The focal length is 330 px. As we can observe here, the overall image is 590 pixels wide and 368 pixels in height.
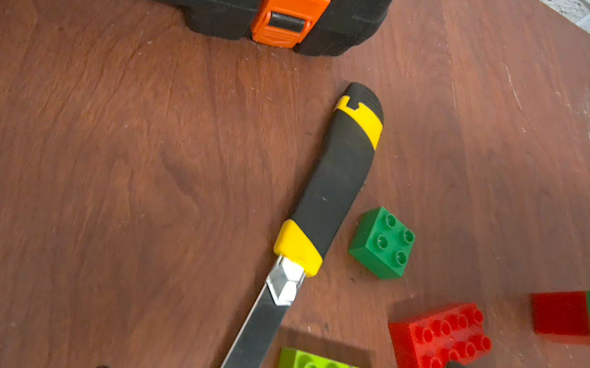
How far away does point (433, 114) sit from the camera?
305mm

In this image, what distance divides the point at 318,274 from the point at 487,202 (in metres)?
0.187

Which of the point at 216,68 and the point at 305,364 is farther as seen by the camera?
the point at 216,68

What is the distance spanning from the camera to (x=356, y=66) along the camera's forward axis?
27.7cm

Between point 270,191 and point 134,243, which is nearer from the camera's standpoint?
point 134,243

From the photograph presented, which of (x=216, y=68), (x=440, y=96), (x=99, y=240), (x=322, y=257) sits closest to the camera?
(x=99, y=240)

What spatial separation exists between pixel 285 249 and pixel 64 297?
0.356 feet

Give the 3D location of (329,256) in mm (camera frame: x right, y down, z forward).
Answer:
(22, 44, 214)

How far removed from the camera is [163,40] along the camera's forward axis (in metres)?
0.204

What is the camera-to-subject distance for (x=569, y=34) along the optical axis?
1.640ft

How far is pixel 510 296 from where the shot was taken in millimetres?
280

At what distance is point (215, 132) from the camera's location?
20.2 centimetres

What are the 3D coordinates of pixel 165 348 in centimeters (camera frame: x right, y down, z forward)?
(-6.3, 7.5, 15.8)

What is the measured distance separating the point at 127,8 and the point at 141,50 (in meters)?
0.028

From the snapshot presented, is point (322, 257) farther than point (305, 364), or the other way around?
point (322, 257)

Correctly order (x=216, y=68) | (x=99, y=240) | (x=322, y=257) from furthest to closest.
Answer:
(x=216, y=68) > (x=322, y=257) > (x=99, y=240)

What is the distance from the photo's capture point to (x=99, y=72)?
0.181m

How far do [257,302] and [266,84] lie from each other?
0.444 ft

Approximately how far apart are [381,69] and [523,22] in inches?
11.36

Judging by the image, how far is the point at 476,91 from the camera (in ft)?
1.138

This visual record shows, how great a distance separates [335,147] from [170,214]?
11.0 cm

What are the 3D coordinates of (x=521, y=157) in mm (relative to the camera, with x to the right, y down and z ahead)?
(230, -25, 349)

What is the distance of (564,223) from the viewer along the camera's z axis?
1.142 feet
